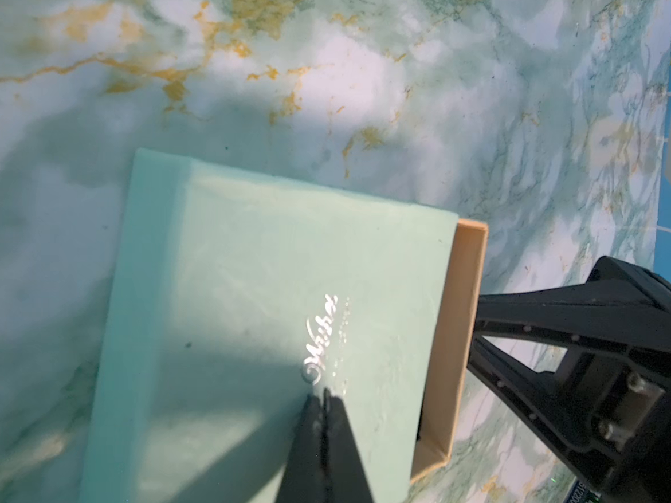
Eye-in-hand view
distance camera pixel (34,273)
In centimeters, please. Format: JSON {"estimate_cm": 8.2}
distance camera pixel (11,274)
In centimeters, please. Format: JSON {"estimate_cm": 8.0}
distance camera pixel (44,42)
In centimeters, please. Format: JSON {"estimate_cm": 7.4}
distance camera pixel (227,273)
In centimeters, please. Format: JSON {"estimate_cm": 7.9}
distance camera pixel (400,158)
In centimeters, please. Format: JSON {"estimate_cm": 15.9}
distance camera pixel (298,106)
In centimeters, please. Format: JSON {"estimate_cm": 12.1}
